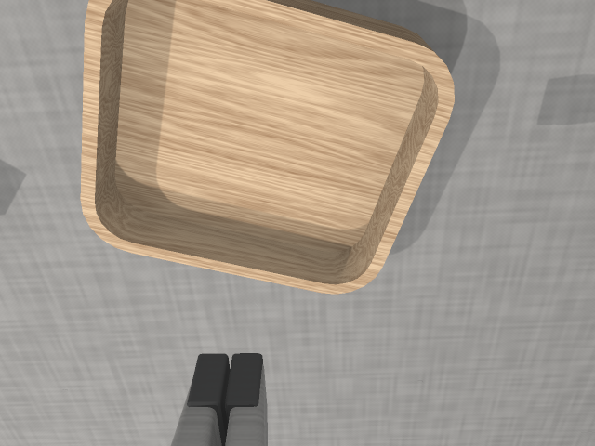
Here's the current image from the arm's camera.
Operator: Is the gripper currently to the right of pixel (451, 98), so that it must move left?
Robot: No
Operator: how far away is the tray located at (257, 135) from the camera in this shot
Answer in centimeters. Number only.
Robot: 25.1
Operator: Gripper tips nearest to pixel (460, 141) or pixel (168, 388)?
Robot: pixel (460, 141)
Operator: By how much should the gripper move forward to bring its tips level with pixel (451, 98)? Answer in centimeters. Number only.
Robot: 12.3
